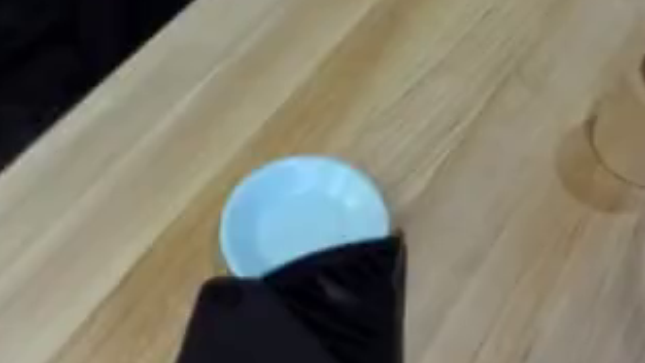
Tell which is farther away: the surface at <489, 248> or the surface at <75, 100>.
[a] the surface at <75, 100>
[b] the surface at <489, 248>
a
Which of the two, the blue disc at <301, 211> or the surface at <398, 46>, is further from the camera?
[a] the blue disc at <301, 211>
[b] the surface at <398, 46>
b
The surface at <452, 48> and the surface at <46, 333>: which one is nearer to the camera?
[a] the surface at <46, 333>
[b] the surface at <452, 48>
a
How much distance separates the camera from the surface at <623, 283>?
[a] 542 millimetres
[b] 833 millimetres
[c] 353 millimetres
[d] 230 millimetres
c
Report the depth value at the surface at <594, 306>.
[a] 622 millimetres
[b] 1115 millimetres
[c] 347 millimetres
c
Please determine how far apart the blue disc at <301, 211> and the surface at <489, 248> are.
[a] 95 millimetres
[b] 44 millimetres
a
So how far is the surface at <398, 46> from the surface at <623, 283>?
[a] 328 millimetres
[b] 185 millimetres
[c] 104 millimetres
[d] 59 millimetres
b
Tell me how far it is between the surface at <594, 306> and the surface at <452, 48>.
[a] 354 millimetres
[b] 173 millimetres
[c] 247 millimetres
[d] 121 millimetres
b
